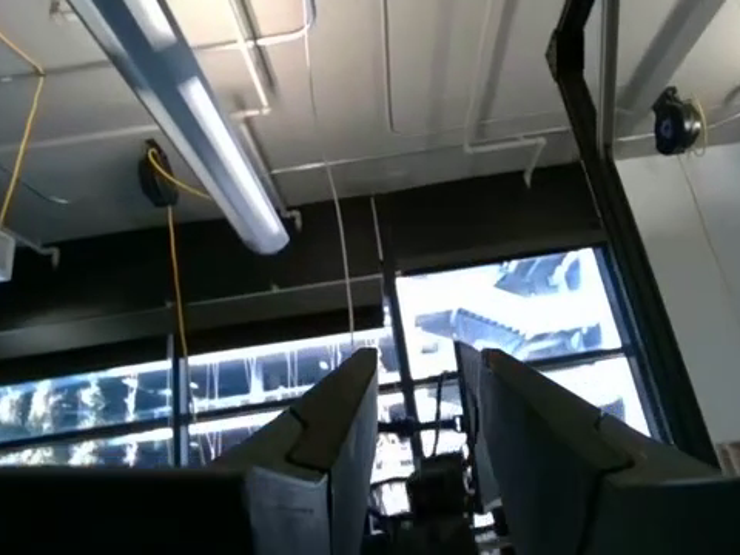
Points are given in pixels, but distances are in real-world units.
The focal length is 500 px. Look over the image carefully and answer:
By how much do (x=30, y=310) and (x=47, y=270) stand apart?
0.31 meters

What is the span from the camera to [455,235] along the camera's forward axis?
3.75 m

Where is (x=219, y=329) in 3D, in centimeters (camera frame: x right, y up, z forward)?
(-111.3, -38.5, 372.5)

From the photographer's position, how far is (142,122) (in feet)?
8.84

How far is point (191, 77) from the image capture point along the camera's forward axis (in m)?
1.61

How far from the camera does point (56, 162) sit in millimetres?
2880

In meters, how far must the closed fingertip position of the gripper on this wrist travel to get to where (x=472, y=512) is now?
0.48

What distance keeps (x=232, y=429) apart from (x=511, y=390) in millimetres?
3778

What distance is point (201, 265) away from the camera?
3.73 metres

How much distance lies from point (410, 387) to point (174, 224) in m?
2.12

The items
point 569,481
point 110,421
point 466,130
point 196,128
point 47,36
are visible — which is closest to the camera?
point 569,481

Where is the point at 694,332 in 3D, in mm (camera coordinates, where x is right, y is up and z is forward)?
(1981, -334, 2976)

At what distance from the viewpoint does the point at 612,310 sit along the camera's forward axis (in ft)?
11.63

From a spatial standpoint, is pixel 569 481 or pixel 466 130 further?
pixel 466 130

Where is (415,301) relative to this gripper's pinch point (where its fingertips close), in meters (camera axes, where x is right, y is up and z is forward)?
(0.327, -0.158, 3.591)

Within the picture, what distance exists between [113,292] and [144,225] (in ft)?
1.76

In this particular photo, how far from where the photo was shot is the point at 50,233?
3.56 metres

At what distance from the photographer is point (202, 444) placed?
11.631 feet

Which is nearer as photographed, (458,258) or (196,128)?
(196,128)

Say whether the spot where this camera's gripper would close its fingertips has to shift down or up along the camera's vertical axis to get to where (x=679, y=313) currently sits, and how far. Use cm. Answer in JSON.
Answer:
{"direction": "down", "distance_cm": 20.3}

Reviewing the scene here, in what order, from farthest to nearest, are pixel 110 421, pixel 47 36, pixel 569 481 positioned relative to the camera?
pixel 110 421, pixel 47 36, pixel 569 481

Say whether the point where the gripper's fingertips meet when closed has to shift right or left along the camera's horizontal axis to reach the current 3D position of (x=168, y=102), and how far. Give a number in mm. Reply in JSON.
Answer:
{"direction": "left", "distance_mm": 661}

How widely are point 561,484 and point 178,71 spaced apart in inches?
68.58

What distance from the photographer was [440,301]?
3.68 meters

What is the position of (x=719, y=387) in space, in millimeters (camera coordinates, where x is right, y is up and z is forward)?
(2078, -656, 2889)

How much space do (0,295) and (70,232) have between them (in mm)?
771

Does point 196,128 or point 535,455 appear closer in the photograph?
point 535,455
